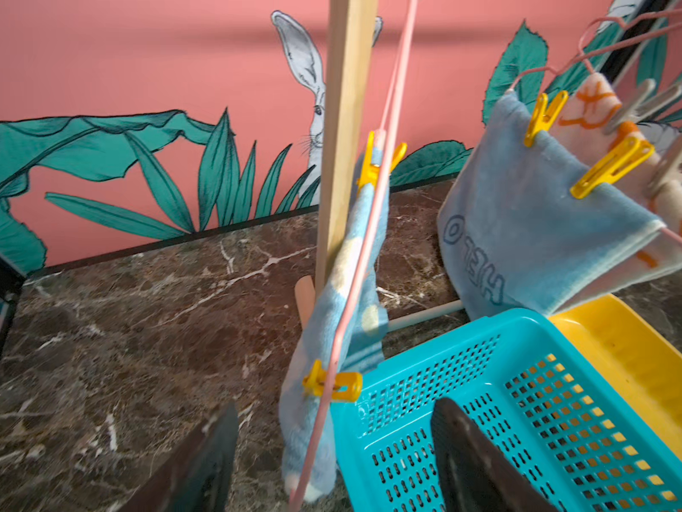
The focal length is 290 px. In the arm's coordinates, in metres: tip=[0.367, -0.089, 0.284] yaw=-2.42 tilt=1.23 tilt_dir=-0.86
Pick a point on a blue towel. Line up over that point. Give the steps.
Blue towel: at (538, 222)
Going straight down, the gripper lands at: (318, 497)
Error right in the picture ≈ 0.223 m
Error up in the picture ≈ 0.196 m
Picture right, in the arm's axes = (cos(yaw), sin(yaw)) = (cos(-2.42), sin(-2.42)) = (-0.751, -0.661)
Picture up, in the arm's axes = (-sin(yaw), cos(yaw)) = (0.661, -0.751)
Move = error right × picture right + error up × picture up = 0.223 × (-0.751, -0.661) + 0.196 × (0.661, -0.751) = (-0.038, -0.295) m
Target = tip + move = (0.367, -0.089) + (-0.038, -0.295) = (0.329, -0.384) m
Distance to move = √((-0.038)² + (-0.295)²) = 0.297 m
Lined up already (within 0.02 m)? 0.297 ≥ 0.02, so no
